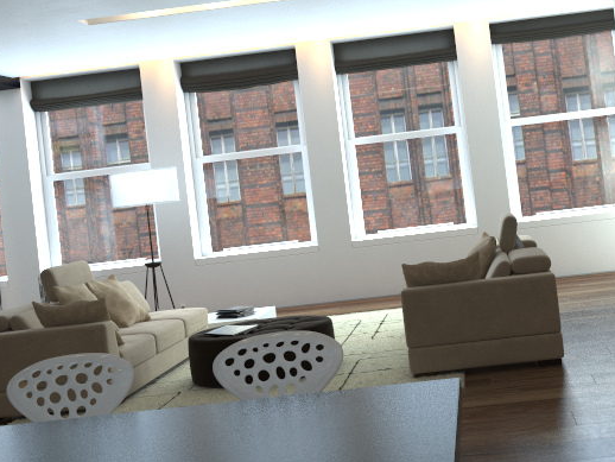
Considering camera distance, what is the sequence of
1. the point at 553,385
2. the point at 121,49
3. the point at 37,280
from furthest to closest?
the point at 37,280 > the point at 121,49 > the point at 553,385

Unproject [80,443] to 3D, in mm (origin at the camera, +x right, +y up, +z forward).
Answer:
(-560, -525, 2738)

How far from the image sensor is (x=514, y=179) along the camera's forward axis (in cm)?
1211

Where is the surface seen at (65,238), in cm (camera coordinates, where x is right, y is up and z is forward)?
(-287, -7, 1300)

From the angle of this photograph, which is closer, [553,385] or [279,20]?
[553,385]

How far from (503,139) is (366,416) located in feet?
32.4

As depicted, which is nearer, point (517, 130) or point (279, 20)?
point (279, 20)

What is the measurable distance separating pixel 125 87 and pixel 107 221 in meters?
1.62

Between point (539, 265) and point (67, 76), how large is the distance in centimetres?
769

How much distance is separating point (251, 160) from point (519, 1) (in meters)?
3.79

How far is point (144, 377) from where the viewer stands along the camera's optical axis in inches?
307

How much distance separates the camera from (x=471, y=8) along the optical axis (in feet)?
35.3

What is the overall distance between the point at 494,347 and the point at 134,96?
7.14m

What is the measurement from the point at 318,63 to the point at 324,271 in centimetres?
239

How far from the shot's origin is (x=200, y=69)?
1258cm

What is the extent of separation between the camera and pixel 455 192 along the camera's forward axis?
481 inches

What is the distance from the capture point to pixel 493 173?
11.8 m

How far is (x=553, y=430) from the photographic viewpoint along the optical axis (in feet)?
16.8

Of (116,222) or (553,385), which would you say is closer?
(553,385)

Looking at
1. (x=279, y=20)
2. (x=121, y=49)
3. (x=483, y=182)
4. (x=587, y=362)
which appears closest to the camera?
(x=587, y=362)

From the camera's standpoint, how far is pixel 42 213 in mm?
12912

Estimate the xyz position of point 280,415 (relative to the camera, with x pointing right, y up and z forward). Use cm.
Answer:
(-6, -47, 274)

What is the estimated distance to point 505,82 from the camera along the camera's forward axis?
12.1m
